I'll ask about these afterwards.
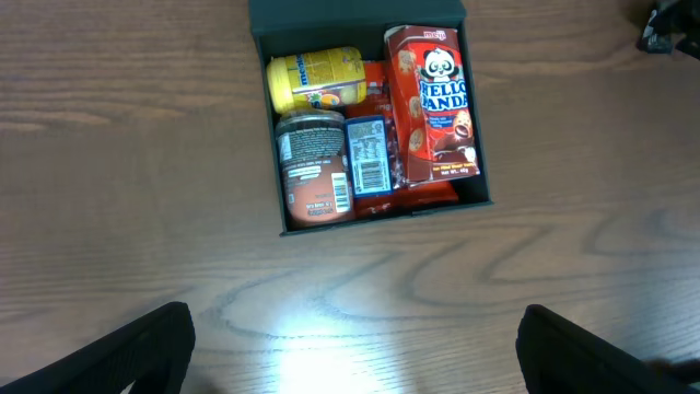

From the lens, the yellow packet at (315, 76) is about 33 cm away.
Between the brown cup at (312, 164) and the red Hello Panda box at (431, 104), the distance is 12 cm.
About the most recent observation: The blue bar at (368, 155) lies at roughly 34 cm from the camera.
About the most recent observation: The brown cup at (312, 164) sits 32 cm from the camera.
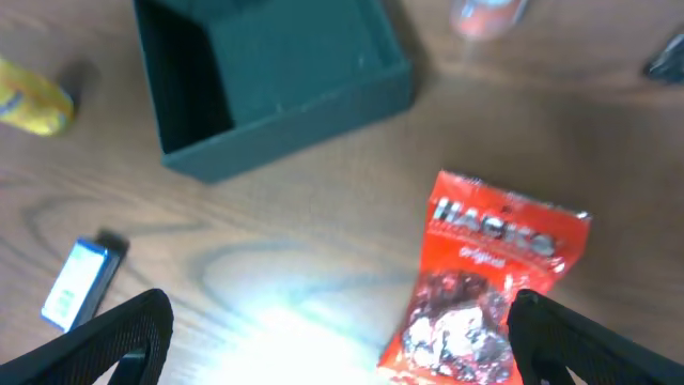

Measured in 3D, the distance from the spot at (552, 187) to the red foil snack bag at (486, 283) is 11 cm.
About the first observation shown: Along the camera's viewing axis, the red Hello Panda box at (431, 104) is 32 cm out.
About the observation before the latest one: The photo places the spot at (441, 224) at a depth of 41 cm.
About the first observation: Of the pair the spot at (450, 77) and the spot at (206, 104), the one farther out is the spot at (206, 104).
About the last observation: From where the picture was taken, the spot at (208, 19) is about 37 cm away.
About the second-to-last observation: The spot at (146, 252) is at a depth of 37 cm.
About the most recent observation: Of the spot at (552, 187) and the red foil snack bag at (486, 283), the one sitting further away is the spot at (552, 187).
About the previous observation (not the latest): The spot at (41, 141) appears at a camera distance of 36 cm.
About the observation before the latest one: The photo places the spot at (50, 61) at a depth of 36 cm.
